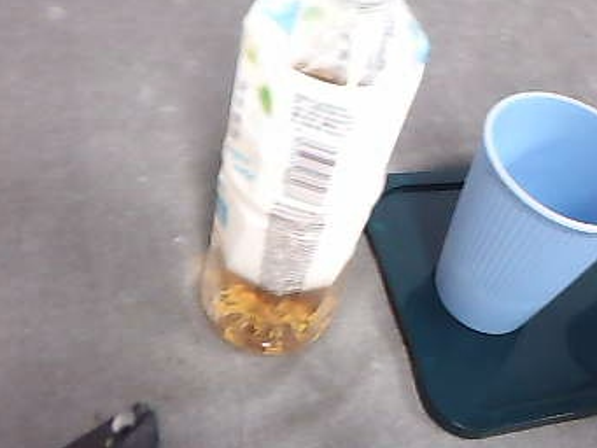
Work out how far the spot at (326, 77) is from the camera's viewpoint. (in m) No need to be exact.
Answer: About 0.26 m.
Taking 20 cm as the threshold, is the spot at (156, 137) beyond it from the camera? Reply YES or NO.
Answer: YES.
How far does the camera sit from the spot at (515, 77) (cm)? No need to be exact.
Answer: About 55 cm.
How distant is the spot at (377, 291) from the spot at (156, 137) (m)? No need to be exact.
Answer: About 0.15 m.
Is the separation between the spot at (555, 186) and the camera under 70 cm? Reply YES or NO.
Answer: YES.
